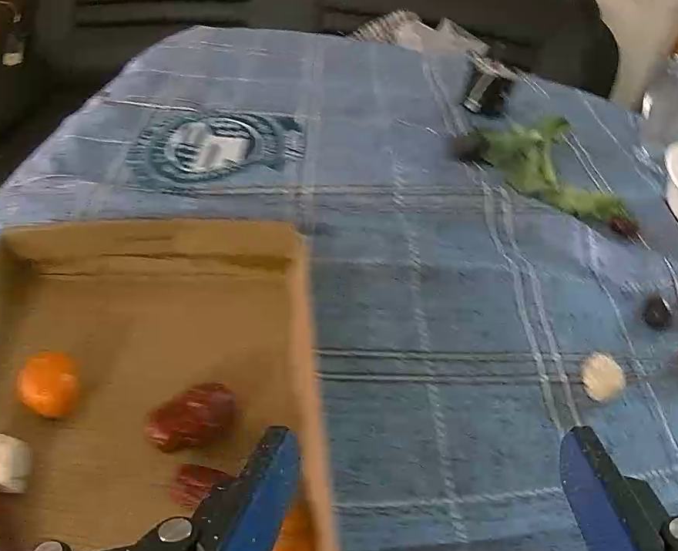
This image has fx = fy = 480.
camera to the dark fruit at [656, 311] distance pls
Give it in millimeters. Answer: 297 mm.
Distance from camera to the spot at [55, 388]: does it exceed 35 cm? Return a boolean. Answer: False
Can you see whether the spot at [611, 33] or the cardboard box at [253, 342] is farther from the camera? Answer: It would be the spot at [611, 33].
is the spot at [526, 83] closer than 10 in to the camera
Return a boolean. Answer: False
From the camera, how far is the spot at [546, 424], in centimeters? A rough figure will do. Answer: Approximately 24 cm.
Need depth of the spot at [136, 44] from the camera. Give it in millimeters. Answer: I'd estimate 1189 mm.
